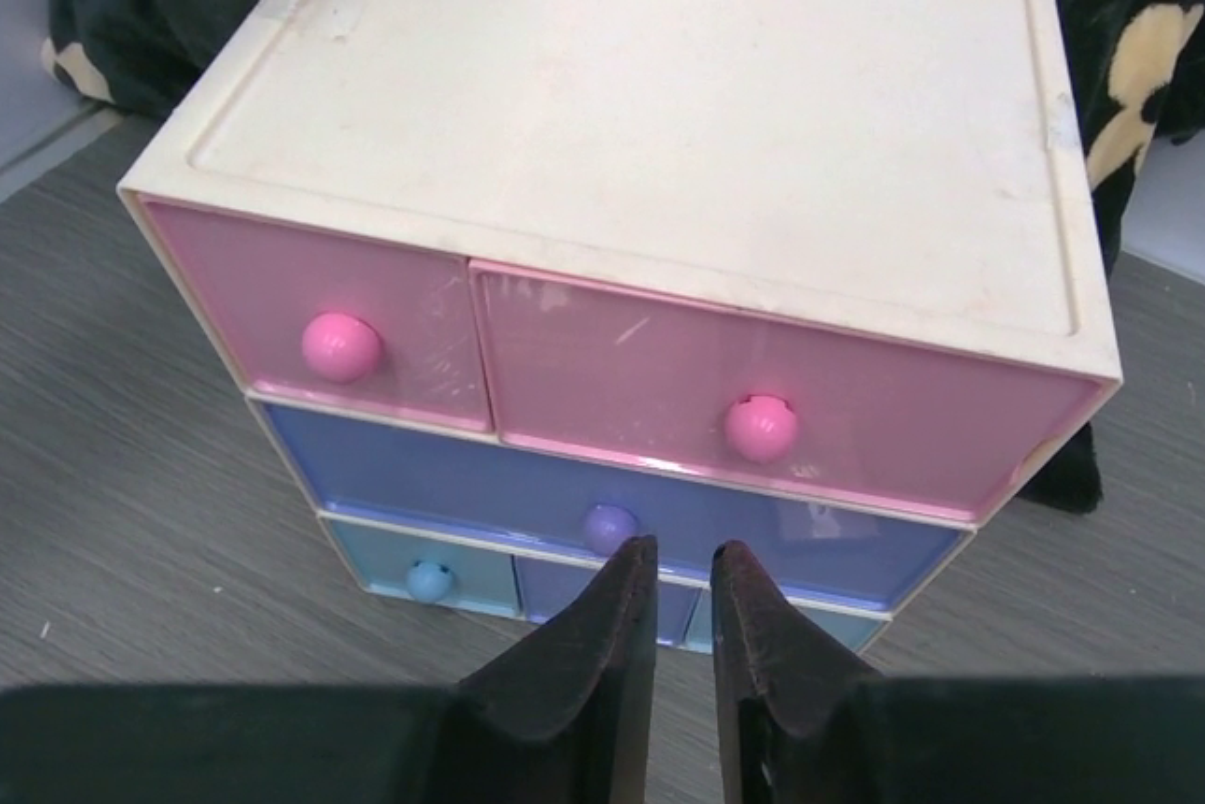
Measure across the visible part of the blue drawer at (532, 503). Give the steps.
Physical size ≈ 22.2 cm
Opposite edges: (294, 459), (926, 576)
Size in the image = √((926 − 294)² + (576 − 459)²) = 643 px
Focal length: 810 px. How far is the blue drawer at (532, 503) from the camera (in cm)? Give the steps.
Distance = focal length × physical size / size in the image = 810 × 22.2 / 643 = 28.0 cm
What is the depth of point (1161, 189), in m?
0.56
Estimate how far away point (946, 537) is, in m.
0.26
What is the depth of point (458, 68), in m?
0.21
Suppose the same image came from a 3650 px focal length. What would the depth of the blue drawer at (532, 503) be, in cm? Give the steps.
Distance = focal length × physical size / size in the image = 3650 × 22.2 / 643 = 126.0 cm
